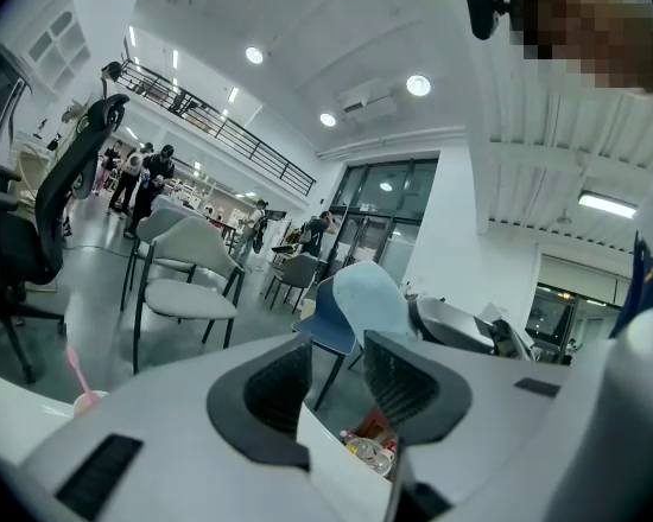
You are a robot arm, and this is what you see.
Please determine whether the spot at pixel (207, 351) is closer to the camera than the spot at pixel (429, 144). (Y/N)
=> Y
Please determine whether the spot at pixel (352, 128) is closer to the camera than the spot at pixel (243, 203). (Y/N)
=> Y
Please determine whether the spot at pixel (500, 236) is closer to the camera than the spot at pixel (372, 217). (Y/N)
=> Y
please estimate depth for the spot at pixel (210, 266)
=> 1.0 m
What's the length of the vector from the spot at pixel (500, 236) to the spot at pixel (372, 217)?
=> 3.0 m
